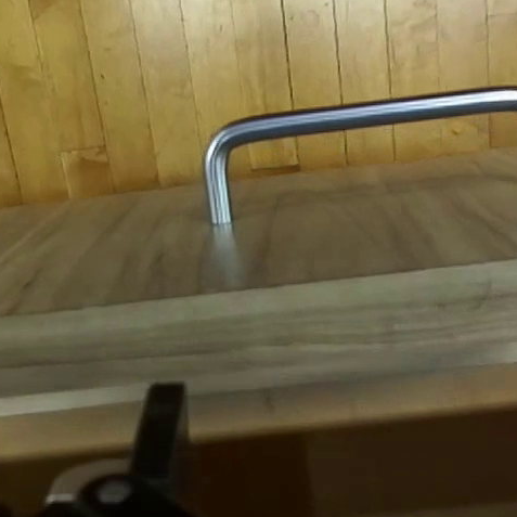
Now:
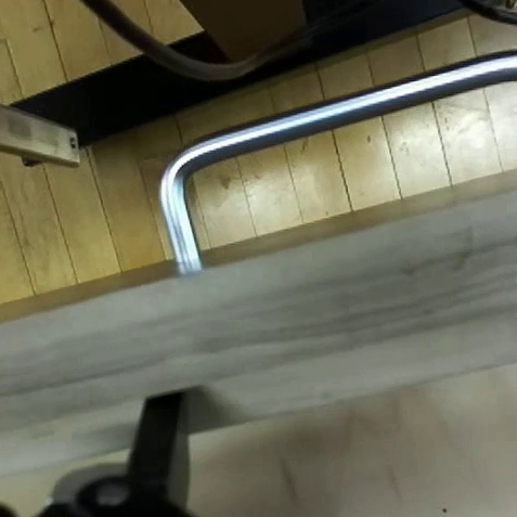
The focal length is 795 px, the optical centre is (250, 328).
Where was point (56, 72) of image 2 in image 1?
out of view
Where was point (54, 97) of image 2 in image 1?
out of view
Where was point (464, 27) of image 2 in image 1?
out of view
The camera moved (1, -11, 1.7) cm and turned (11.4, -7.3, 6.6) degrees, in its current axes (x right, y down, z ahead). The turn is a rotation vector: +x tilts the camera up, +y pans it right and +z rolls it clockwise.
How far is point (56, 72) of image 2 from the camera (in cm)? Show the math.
Match in image 1: out of view, so can't triangulate
Depth ≈ 96.7 cm
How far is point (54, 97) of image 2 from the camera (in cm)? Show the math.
Match in image 1: out of view, so can't triangulate
Depth ≈ 92.2 cm
